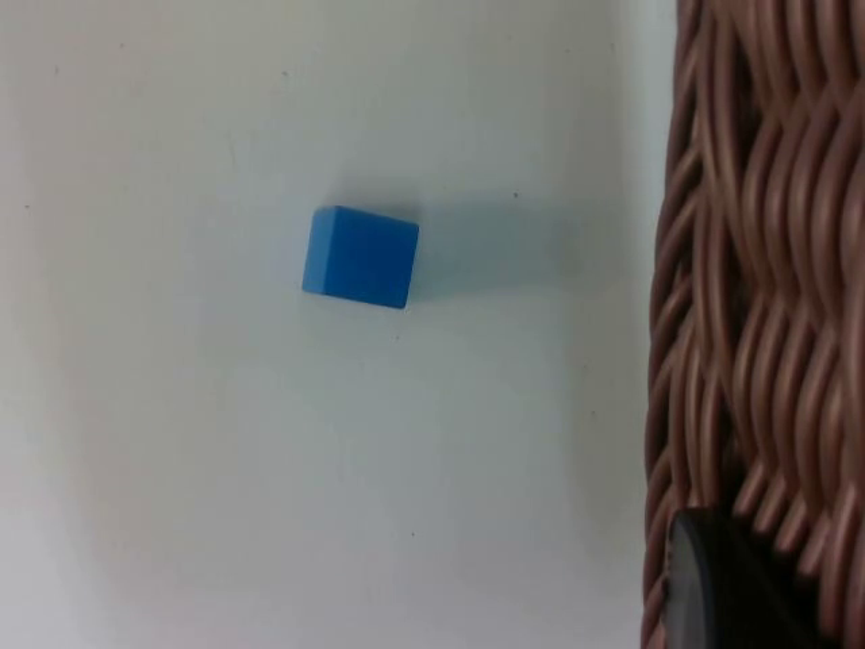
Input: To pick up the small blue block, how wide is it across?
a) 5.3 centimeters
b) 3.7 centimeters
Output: b
